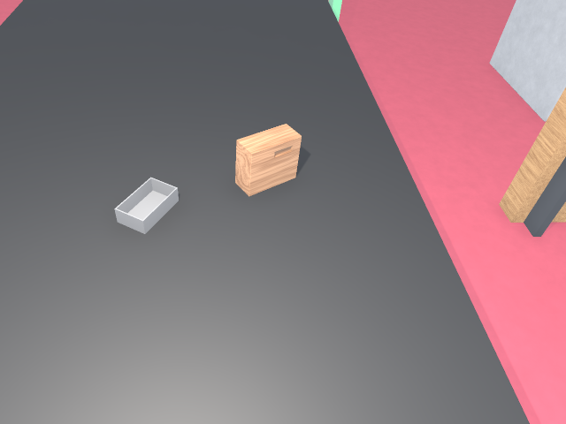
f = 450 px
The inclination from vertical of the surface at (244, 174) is 0 degrees.
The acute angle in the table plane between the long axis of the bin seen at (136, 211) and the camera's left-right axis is 65 degrees.
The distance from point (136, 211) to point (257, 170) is 178 mm.
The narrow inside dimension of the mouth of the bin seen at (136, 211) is 42 mm.
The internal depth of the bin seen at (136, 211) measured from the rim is 23 mm.
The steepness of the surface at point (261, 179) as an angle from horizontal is 90 degrees.
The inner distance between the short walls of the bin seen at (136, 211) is 74 mm.
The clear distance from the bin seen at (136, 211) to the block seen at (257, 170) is 92 mm.
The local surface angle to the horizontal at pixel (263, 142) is 0 degrees.
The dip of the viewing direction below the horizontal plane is 43 degrees.
